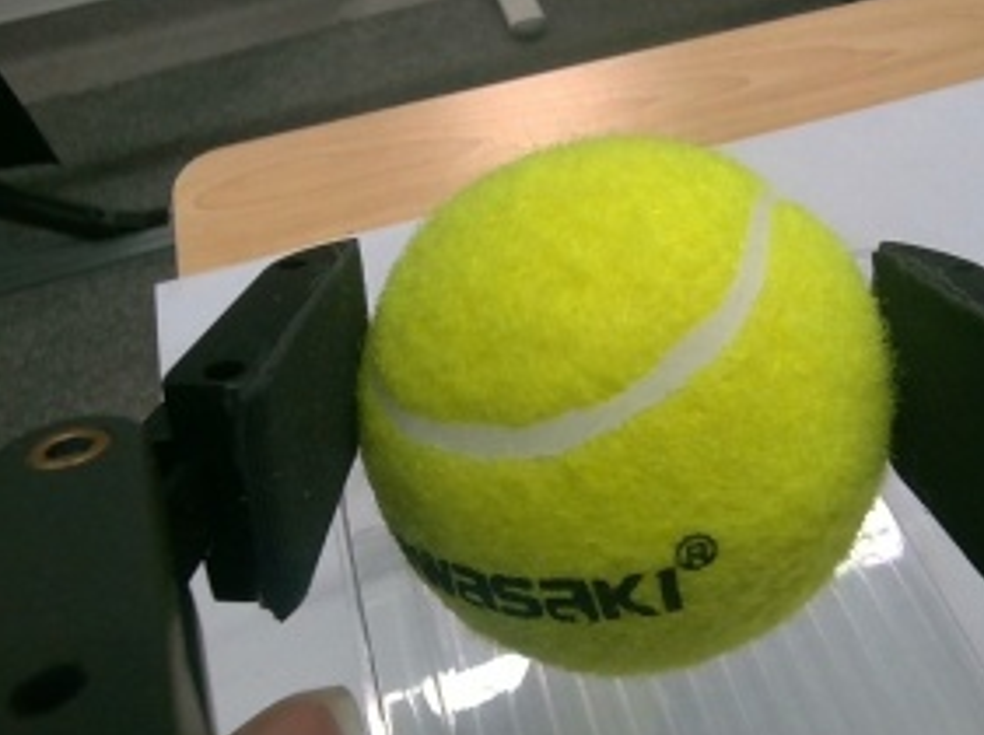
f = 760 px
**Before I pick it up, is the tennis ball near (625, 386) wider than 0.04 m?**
yes

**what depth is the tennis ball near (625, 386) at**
about 0.064 m

